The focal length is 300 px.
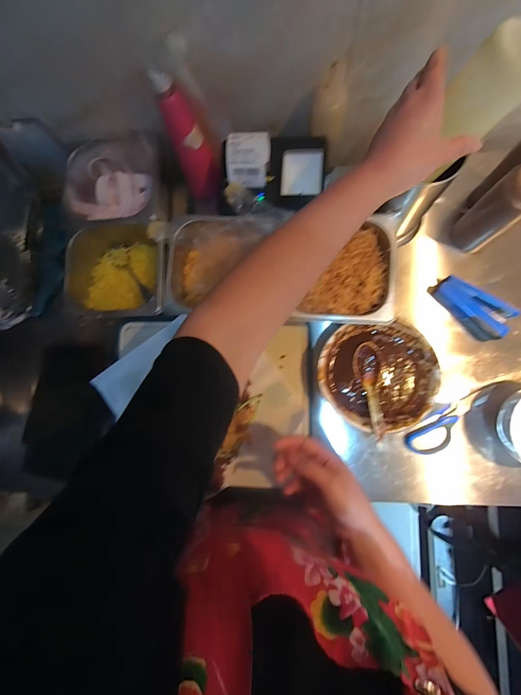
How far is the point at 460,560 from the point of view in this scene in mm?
955

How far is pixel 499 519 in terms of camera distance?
2.540ft

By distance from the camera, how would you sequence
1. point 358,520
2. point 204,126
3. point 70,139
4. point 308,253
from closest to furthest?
point 308,253 < point 358,520 < point 204,126 < point 70,139

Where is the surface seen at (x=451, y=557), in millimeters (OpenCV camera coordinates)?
(636, 700, 1001)

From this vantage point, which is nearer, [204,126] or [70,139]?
[204,126]

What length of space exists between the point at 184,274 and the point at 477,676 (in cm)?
60.9

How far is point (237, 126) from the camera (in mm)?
504

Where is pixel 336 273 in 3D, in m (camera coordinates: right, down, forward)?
(0.116, -0.114, 0.459)

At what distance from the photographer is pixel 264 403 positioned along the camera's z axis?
522 mm

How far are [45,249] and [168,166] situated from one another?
0.967 ft

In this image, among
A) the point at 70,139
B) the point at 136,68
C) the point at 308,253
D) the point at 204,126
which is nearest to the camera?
the point at 308,253

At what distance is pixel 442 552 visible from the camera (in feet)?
3.363

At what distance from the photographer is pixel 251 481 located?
520mm

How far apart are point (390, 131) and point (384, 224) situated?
0.157 metres

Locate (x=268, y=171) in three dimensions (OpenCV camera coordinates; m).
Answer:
(0.012, -0.274, 0.466)

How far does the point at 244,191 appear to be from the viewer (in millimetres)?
450

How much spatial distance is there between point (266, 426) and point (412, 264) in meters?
0.577

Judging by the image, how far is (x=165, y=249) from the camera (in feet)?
1.603

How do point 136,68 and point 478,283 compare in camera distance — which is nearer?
point 136,68

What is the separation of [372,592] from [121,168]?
720mm

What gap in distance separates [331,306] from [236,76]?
14.17 inches

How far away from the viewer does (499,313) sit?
481 millimetres

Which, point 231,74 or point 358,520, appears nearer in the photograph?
point 358,520
